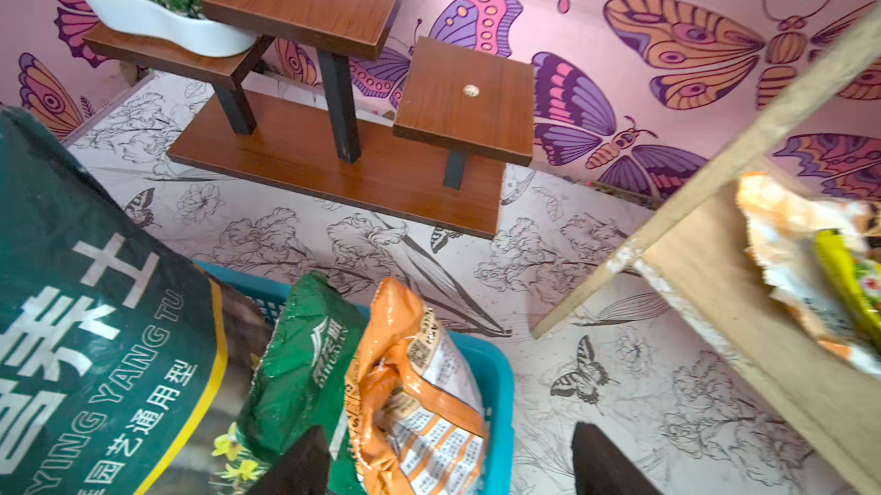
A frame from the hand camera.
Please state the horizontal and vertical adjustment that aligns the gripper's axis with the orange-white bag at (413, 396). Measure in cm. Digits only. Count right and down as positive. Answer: [-2.7, 8.4]
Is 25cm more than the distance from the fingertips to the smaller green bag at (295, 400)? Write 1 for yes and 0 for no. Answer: 1
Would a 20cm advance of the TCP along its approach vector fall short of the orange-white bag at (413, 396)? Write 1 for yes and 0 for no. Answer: 0
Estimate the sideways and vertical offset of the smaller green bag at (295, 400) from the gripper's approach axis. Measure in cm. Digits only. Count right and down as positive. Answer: [-10.1, 8.2]
